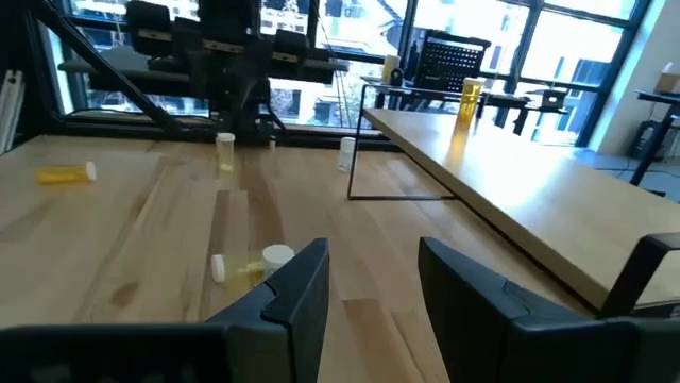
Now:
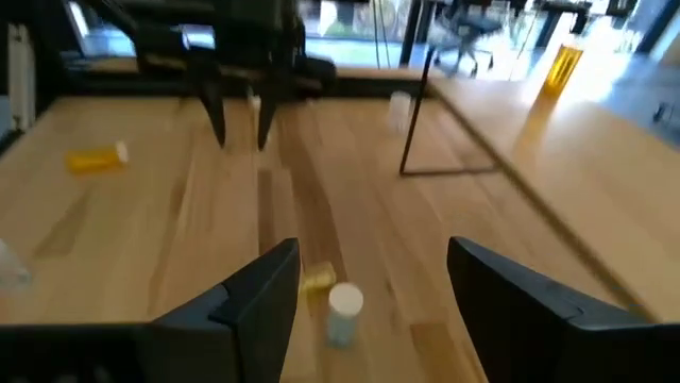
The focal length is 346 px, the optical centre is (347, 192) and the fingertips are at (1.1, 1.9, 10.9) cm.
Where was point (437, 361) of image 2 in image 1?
[367, 326]
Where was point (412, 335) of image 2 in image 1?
[346, 308]
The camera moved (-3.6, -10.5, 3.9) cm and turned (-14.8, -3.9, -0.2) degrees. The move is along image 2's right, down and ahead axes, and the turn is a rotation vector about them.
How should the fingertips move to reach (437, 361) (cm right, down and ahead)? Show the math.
In image 1: (367, 326)
Lens distortion: small
Without the rotation = (367, 326) rotated by (14.8, 3.9, 0.2) degrees = (389, 231)
Parallax in y = 231 - 361 = -130 px
Pixels from centre = 231 - 192 = 39 px
Depth = (focal length * move down - pixels from centre * move ahead) / parallax = (346 * (-10.5) - 39 * 3.9) / (-130) = (-3633 - 152.1) / (-130) = -3785.1 / (-130) = 29.1 cm
Right of the camera = (x - centre x) * depth / focal length = (437 - 347) * 29.1 / 346 = 7.6 cm
Down from the camera = (y - centre y) * depth / focal length = (361 - 192) * 29.1 / 346 = 14.2 cm
From the fingertips = (right, down, depth) - fingertips = (7.6, 14.2, 29.1) - (1.1, 1.9, 10.9) = (6.5, 12.3, 18.2) cm
Is that point where the fingertips would close? no
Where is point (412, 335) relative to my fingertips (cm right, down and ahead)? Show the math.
In image 1: (346, 308)
Lens distortion: small
Without the rotation = (346, 308) rotated by (14.8, 3.9, 0.2) degrees = (369, 215)
Parallax in y = 215 - 335 = -120 px
Pixels from centre = 215 - 192 = 23 px
Depth = (focal length * move down - pixels from centre * move ahead) / parallax = (346 * (-10.5) - 23 * 3.9) / (-120) = (-3633 - 89.7) / (-120) = -3722.7 / (-120) = 31.0 cm
Right of the camera = (x - centre x) * depth / focal length = (412 - 347) * 31.0 / 346 = 5.8 cm
Down from the camera = (y - centre y) * depth / focal length = (335 - 192) * 31.0 / 346 = 12.8 cm
From the fingertips = (right, down, depth) - fingertips = (5.8, 12.8, 31.0) - (1.1, 1.9, 10.9) = (4.7, 10.9, 20.1) cm
Is that point where the fingertips would close? no
